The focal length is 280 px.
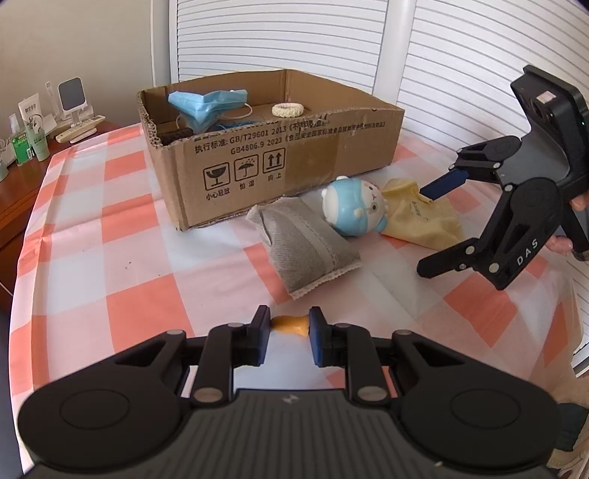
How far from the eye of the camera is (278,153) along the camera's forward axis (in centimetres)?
21.5

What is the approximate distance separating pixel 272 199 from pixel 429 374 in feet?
0.665

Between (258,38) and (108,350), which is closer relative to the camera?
(108,350)

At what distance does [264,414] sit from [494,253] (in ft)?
0.571

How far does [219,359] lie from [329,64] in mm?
626

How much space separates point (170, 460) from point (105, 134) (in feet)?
1.591

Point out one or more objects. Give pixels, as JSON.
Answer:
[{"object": "phone stand", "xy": [70, 97]}]

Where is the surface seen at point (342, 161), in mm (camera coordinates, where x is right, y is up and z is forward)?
(47, 76, 263)

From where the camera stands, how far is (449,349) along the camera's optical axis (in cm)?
7.6

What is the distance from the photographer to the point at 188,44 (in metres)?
0.706

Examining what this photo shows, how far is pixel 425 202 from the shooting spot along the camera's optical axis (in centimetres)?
25.7

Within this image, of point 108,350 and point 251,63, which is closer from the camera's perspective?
point 108,350

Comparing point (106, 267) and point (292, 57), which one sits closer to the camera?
point (106, 267)

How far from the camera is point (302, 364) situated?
0.147 m

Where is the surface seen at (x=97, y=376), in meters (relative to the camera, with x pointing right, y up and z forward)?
(-0.053, -0.037, 0.055)

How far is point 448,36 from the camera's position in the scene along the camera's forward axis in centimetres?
32.9

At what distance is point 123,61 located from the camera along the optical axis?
0.658 m

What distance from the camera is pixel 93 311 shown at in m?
0.152
